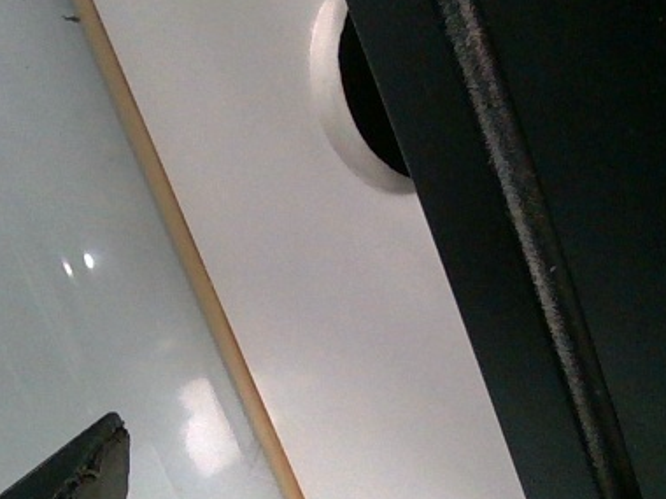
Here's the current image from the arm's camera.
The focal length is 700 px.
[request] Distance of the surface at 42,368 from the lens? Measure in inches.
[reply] 8 inches
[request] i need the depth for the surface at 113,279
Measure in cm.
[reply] 21 centimeters
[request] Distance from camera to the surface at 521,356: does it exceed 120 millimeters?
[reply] No
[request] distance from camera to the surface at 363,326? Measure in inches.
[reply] 6 inches
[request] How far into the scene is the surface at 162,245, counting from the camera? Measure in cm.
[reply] 22 centimeters
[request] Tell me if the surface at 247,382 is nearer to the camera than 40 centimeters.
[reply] Yes
